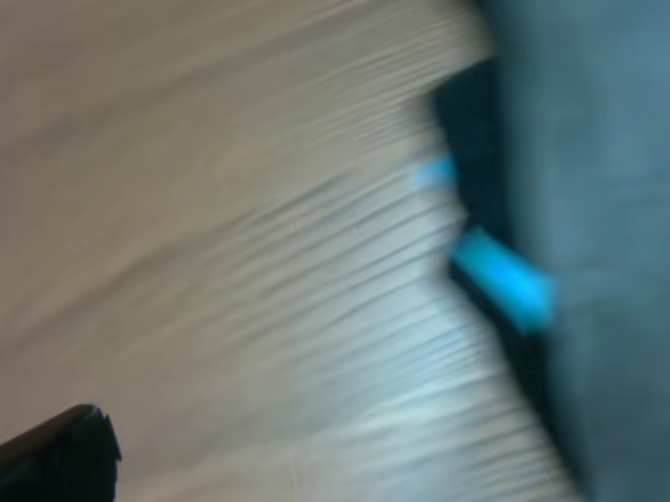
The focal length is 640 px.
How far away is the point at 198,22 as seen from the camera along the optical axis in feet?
1.231

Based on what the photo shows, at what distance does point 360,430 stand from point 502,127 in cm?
16.6

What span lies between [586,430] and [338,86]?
0.706 feet

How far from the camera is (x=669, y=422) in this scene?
0.885 feet

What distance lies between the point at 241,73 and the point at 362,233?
0.387ft

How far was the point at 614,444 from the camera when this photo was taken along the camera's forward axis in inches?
11.06

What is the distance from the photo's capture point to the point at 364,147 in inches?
13.27

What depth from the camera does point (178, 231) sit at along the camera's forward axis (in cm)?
36.4

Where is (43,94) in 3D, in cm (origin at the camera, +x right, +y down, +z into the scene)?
(-17.5, -9.6, 40.1)

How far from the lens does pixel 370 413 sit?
0.322 metres

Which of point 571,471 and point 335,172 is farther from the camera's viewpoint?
point 335,172

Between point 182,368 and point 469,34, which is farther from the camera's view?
point 182,368

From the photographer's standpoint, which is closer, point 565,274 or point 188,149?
point 565,274

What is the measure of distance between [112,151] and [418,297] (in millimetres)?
199

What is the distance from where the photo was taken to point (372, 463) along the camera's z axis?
12.56 inches

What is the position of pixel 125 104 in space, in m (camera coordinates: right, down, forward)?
(-0.121, -0.086, 0.383)

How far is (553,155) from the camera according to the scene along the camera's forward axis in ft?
0.939

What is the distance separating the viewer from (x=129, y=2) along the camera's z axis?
39.0 centimetres

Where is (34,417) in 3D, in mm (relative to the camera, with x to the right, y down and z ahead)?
(-164, 91, 378)

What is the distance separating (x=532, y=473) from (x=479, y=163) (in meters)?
0.150

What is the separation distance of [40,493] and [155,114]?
320mm

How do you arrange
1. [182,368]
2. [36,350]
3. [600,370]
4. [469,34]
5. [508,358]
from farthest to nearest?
[36,350] > [182,368] > [469,34] > [508,358] > [600,370]

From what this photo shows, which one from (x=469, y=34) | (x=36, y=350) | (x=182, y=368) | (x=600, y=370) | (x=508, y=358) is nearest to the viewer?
(x=600, y=370)
